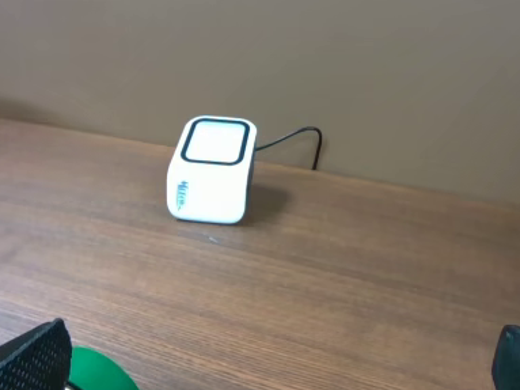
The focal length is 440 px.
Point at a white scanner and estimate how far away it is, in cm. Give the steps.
Pixel: (209, 177)
Endpoints: (169, 164), (252, 173)
Apparent size = √((252 - 169)² + (173 - 164)²) = 83 px
True size ≈ 9.2 cm
Distance = focal length · true size / apparent size = 440 · 9.2 / 83 = 48.8 cm
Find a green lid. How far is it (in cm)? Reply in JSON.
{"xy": [101, 379], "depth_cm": 22.9}
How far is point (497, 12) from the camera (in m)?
0.50
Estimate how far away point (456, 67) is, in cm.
53.9
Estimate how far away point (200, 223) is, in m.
0.50
